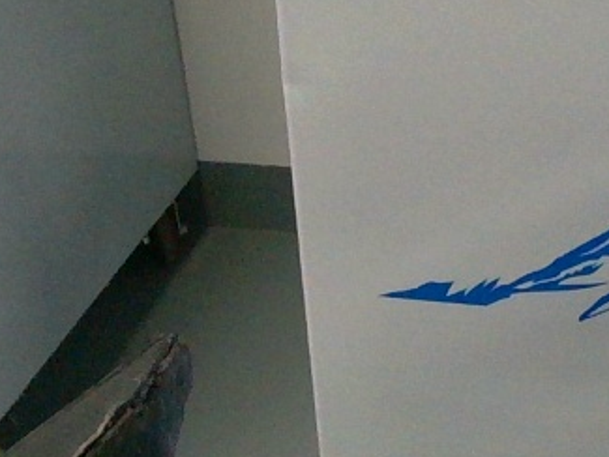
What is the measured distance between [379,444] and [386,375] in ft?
0.152

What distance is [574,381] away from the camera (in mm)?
316

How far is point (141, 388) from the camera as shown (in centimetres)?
8.8

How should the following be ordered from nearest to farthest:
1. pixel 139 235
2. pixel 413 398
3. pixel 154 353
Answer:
1. pixel 154 353
2. pixel 413 398
3. pixel 139 235

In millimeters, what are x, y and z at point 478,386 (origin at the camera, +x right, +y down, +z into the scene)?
(79, 72, 332)

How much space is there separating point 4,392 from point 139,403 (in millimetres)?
688

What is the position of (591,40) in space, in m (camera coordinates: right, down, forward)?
(0.095, -0.063, 0.236)

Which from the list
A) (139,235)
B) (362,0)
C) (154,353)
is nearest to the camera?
(154,353)

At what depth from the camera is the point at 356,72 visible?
0.879 feet

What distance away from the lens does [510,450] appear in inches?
13.65

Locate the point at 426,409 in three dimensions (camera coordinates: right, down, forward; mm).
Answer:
(57, 85, 349)

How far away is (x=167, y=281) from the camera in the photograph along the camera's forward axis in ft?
3.319

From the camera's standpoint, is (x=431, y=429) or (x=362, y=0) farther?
(x=431, y=429)

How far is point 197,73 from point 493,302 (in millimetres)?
733

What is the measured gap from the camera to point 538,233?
11.06 inches

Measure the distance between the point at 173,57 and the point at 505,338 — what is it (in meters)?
0.722

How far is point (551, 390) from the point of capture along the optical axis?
0.322m

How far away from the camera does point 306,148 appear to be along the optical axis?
293 millimetres

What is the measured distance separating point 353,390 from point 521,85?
6.81 inches

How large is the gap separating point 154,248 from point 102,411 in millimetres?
943

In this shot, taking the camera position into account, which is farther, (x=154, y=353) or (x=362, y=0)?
(x=362, y=0)

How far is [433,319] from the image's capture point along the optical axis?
320 millimetres
